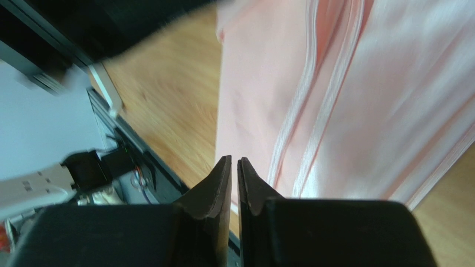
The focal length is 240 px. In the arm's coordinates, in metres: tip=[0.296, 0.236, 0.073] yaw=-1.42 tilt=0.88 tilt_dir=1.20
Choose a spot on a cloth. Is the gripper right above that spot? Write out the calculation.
Cloth: at (347, 106)
Where the gripper would land: (291, 129)
Offset right in the picture ≈ 0.039 m
Offset up in the picture ≈ 0.029 m
Picture right, in the arm's axes = (cos(yaw), sin(yaw)) = (cos(-1.42), sin(-1.42)) = (0.150, -0.989)
Picture up, in the arm's axes = (-sin(yaw), cos(yaw)) = (0.989, 0.150)
Move = offset right * picture right + offset up * picture up = 0.039 * (0.150, -0.989) + 0.029 * (0.989, 0.150) = (0.035, -0.034) m
New position = tip + move = (0.296, 0.236) + (0.035, -0.034) = (0.331, 0.202) m
Distance to move = sqrt(0.035^2 + (-0.034)^2) = 0.049 m
Lined up (within 0.02 m)? 0.049 >= 0.02, so no
